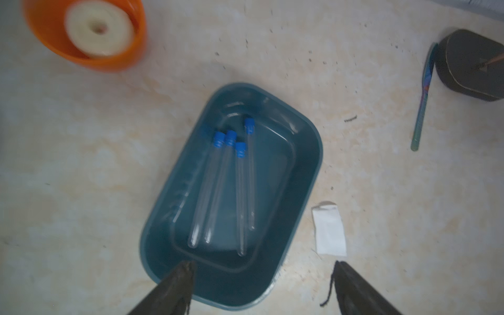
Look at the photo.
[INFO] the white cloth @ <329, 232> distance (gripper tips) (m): 0.248
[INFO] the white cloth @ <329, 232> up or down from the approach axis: down
